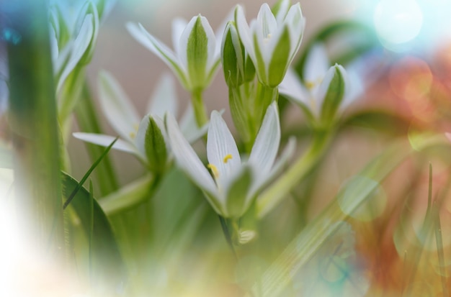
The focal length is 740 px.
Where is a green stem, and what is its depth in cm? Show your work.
Position in the image: (293, 174)
Edge pixels: (257, 216), (331, 133)
Size in the image = √((331 - 257)² + (216 - 133)²) = 111 px
Physical size ≈ 2.9 cm
Distance = focal length · physical size / size in the image = 740 · 2.9 / 111 = 19.3 cm
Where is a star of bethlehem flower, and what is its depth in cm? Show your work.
Position in the image: (229, 164)
Edge pixels: (179, 165), (287, 160)
Size in the image = √((287 - 179)² + (165 - 160)²) = 108 px
Physical size ≈ 2.1 cm
Distance = focal length · physical size / size in the image = 740 · 2.1 / 108 = 14.4 cm
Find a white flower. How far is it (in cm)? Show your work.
Position in the image: (134, 121)
Edge pixels: (73, 134), (193, 115)
Size in the image = √((193 - 73)² + (134 - 115)²) = 121 px
Physical size ≈ 3.3 cm
Distance = focal length · physical size / size in the image = 740 · 3.3 / 121 = 20.2 cm
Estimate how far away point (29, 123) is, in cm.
12.7
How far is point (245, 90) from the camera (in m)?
0.16
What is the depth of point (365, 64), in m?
0.26
